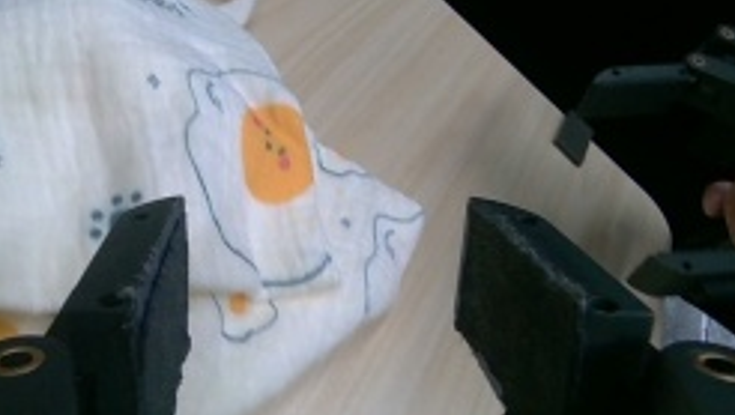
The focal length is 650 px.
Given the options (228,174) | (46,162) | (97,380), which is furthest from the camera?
(228,174)

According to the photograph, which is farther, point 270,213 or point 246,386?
point 270,213

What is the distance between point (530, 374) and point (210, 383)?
0.348 ft

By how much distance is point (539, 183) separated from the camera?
1.181ft

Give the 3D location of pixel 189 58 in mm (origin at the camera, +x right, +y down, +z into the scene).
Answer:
(-55, -46, 196)

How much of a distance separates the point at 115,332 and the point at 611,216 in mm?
357

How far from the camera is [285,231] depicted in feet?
0.656

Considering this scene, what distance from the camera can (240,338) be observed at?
0.176 m

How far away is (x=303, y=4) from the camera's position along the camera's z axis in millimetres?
320

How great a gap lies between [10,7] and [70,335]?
0.465ft

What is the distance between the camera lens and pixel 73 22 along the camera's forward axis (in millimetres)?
173

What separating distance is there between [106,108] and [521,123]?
265 millimetres

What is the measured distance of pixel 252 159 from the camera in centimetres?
19.7

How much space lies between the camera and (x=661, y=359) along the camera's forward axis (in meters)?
0.073

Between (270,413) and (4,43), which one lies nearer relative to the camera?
(4,43)

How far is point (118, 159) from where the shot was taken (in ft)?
0.547

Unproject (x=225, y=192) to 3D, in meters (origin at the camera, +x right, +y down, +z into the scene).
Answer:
(-0.040, -0.004, 0.179)

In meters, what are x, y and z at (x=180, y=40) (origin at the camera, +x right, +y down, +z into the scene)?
(-0.061, -0.054, 0.204)

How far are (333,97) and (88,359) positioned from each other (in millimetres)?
235

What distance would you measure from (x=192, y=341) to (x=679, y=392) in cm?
12.6

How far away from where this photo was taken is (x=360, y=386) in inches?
8.47

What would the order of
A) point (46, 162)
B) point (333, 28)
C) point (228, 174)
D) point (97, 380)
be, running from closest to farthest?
point (97, 380), point (46, 162), point (228, 174), point (333, 28)

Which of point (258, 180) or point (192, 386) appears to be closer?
point (192, 386)
